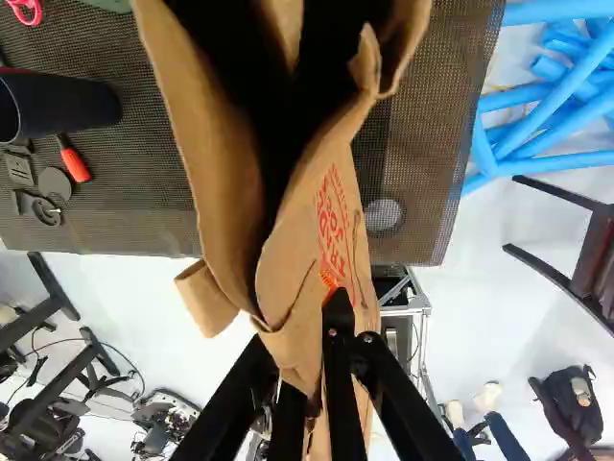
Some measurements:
How far into the scene is the point at (237, 336), counting from the camera? Report lengths in metres. Roughly is fine. Answer in JSON. Answer: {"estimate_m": 1.66}
Estimate the camera's range to the point at (194, 437). Report lengths in metres. Roughly is fine. Answer in JSON. Answer: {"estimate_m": 0.08}
Which is nearer to the camera, would you say: the point at (447, 111) or the point at (129, 345)? Answer in JSON. Answer: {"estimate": "point at (447, 111)"}
What is the distance between the camera and the point at (573, 196)? Report lengths in metres. Roughly is fine. Answer in JSON. Answer: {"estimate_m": 0.76}
Am I right that the point at (495, 421) is closer to the camera than the point at (520, 203), or not? Answer in JSON. Answer: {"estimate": false}
dist the point at (495, 421) to the point at (573, 196)? Report lengths in metres. Roughly is fine. Answer in JSON. Answer: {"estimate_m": 1.66}
How far apart are the point at (194, 437) and the point at (129, 345) in real space, point to point? Report lengths in metres. Roughly is fine. Answer in JSON. Answer: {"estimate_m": 2.43}
